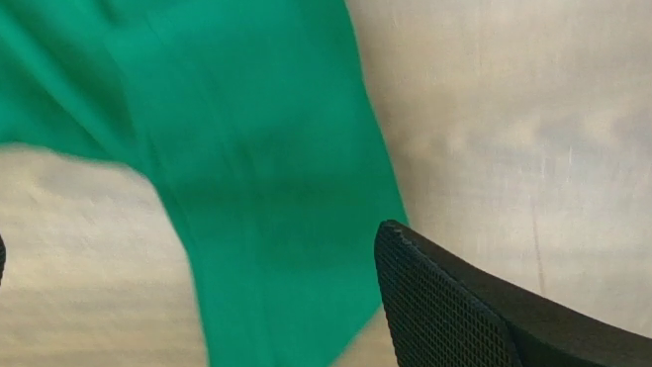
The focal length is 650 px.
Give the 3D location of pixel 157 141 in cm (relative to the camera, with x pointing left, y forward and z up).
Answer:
(5.6, 20.9, 1.4)

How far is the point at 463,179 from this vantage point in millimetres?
221

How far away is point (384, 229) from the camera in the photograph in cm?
15.3

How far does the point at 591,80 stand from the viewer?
21.1 cm

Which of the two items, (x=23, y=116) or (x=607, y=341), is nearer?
(x=607, y=341)

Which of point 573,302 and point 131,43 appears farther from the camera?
point 573,302

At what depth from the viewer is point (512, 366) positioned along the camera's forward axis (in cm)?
9.0

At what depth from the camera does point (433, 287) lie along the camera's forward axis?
4.65 inches

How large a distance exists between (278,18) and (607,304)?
5.51 inches

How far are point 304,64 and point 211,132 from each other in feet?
0.121

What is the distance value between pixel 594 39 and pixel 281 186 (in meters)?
0.104

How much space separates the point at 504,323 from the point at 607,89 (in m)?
0.141

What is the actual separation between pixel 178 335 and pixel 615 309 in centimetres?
14.9

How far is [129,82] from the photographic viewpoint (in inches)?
8.03

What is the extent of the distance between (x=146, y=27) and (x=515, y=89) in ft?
0.387

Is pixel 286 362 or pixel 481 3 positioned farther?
pixel 286 362

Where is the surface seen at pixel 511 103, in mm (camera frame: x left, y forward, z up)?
(-56, 214, 25)

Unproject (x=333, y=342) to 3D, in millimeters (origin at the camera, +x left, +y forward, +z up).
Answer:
(-2, 234, -56)

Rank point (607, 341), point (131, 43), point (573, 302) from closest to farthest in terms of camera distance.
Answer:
point (607, 341)
point (131, 43)
point (573, 302)

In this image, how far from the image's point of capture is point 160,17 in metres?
0.200

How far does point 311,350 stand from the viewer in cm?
23.5

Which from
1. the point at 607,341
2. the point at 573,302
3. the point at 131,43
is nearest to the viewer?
the point at 607,341

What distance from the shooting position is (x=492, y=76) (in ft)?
0.696
